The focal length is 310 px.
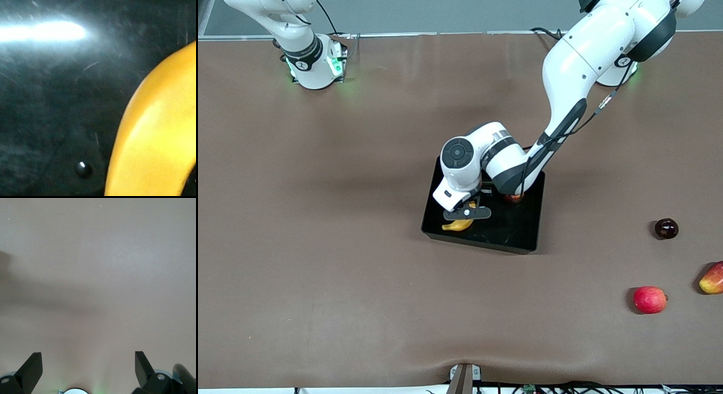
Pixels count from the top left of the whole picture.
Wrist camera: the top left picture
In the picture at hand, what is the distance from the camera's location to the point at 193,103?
11.1cm

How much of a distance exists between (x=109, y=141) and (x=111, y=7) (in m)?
0.068

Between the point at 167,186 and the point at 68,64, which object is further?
the point at 68,64

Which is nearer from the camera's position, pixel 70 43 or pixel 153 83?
pixel 153 83

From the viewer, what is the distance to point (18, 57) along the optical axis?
17.2cm

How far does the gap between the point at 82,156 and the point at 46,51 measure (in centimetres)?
5.8

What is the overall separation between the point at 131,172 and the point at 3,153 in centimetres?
9.2

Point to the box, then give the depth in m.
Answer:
(14, 118), 0.177 m

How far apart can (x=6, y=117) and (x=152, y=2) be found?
9.9 cm

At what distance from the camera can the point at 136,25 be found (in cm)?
15.2

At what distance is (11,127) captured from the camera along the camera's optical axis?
0.179 m

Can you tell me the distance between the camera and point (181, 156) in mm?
115

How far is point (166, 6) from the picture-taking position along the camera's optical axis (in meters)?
0.147

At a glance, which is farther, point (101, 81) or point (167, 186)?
point (101, 81)

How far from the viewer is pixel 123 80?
0.517 ft

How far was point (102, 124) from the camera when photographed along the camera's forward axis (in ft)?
0.536

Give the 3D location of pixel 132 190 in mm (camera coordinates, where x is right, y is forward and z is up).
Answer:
(13, 117, -36)

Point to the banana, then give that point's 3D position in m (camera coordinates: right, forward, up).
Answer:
(173, 142), at (0.029, 0.114, -0.017)

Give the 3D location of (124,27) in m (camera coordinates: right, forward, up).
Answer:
(0.014, 0.154, 0.035)
